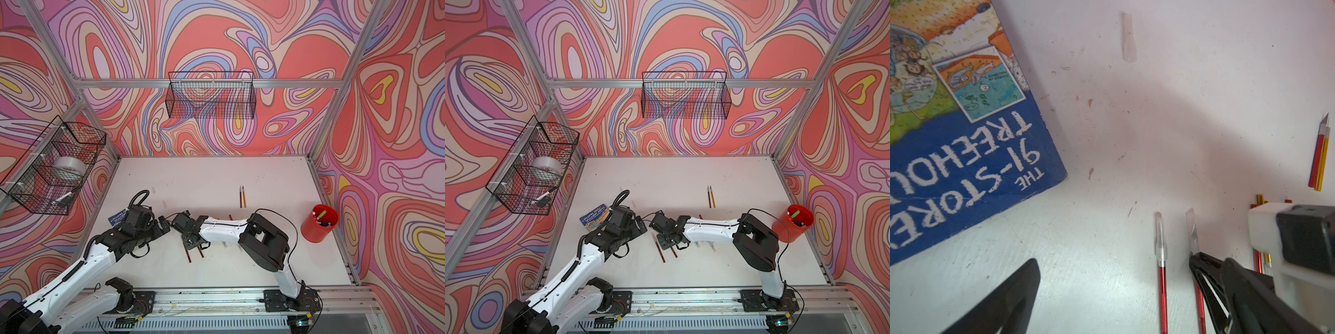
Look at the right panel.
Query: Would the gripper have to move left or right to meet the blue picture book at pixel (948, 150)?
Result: left
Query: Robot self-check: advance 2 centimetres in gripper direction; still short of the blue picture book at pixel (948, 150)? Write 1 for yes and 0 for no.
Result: 1
